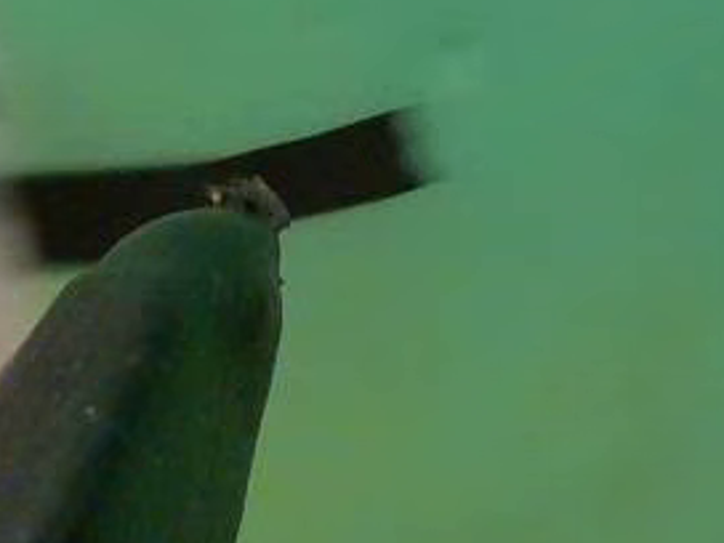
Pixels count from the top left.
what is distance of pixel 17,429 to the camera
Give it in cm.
Approx. 7.0 centimetres

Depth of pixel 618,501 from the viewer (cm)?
Approx. 22.7 centimetres

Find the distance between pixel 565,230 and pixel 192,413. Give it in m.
Approx. 0.115 metres

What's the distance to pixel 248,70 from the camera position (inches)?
Approx. 6.4 inches

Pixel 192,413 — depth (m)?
Approx. 0.081 metres

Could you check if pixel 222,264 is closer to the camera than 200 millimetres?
Yes

